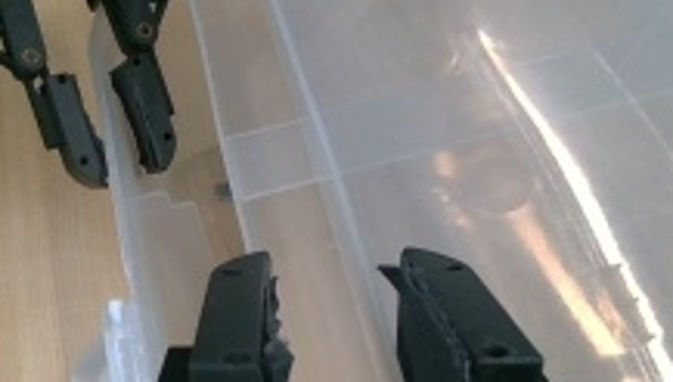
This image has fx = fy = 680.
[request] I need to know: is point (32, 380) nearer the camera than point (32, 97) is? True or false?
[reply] False.
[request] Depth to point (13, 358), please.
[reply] 277 millimeters.
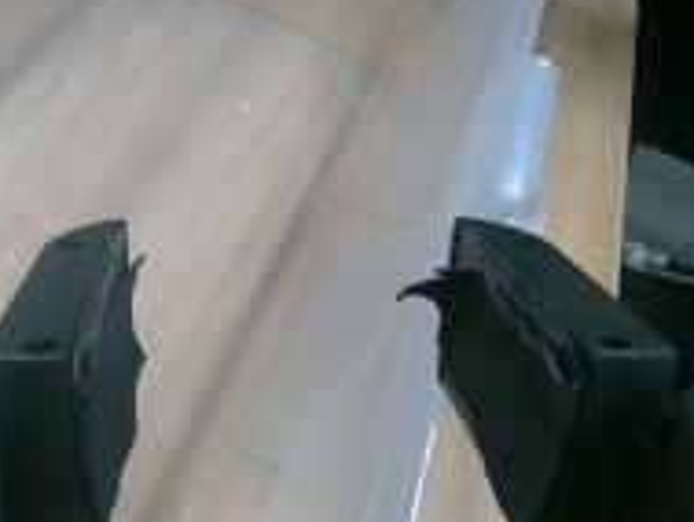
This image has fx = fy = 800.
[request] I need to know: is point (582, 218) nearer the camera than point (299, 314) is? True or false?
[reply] False.
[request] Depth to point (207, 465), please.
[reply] 222 millimeters.
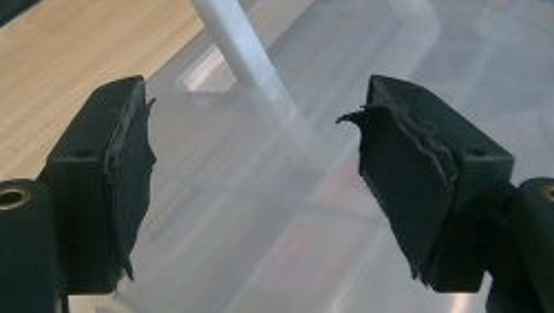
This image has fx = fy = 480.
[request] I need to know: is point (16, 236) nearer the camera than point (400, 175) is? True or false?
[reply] True.
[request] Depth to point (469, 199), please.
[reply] 83 millimeters.
